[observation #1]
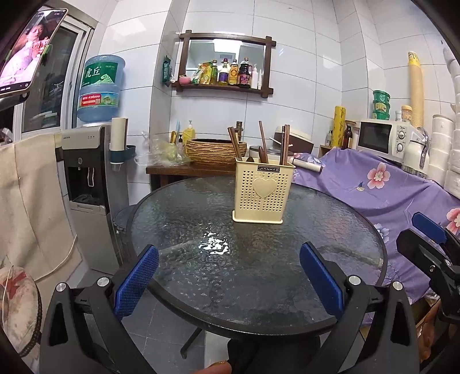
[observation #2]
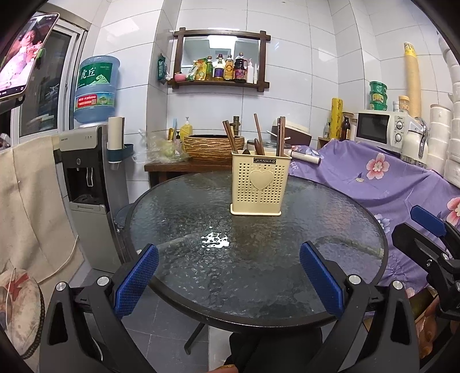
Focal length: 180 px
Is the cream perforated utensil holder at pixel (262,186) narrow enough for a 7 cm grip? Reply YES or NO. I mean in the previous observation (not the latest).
NO
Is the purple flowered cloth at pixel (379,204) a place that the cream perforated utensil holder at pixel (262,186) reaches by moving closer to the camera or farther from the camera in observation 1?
farther
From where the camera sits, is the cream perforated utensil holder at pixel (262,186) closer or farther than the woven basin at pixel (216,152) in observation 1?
closer
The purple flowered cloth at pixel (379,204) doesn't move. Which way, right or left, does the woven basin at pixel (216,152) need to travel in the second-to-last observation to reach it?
right
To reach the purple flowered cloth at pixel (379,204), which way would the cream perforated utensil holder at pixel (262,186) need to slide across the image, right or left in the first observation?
right
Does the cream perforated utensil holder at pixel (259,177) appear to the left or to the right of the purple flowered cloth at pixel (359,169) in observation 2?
left
